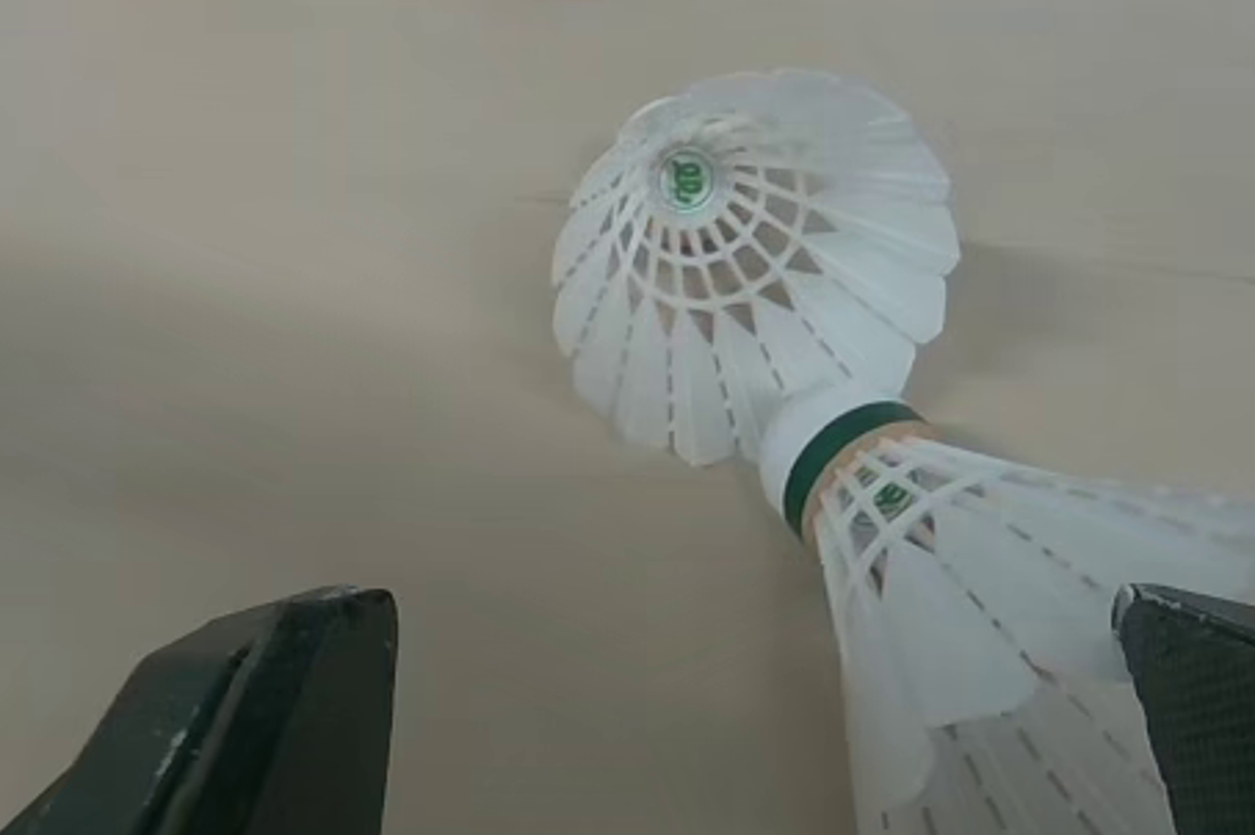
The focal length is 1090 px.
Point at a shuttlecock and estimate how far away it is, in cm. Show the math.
Location: (761, 247)
Endpoints: (559, 343), (944, 173)
Span in the image = √((944 − 559)² + (343 − 173)²) = 421 px
True span ≈ 7.4 cm
Distance from the camera = focal length × true span / span in the image = 1090 × 7.4 / 421 = 19.2 cm
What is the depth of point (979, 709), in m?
0.111
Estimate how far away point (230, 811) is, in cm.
6.2
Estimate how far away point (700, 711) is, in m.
0.142
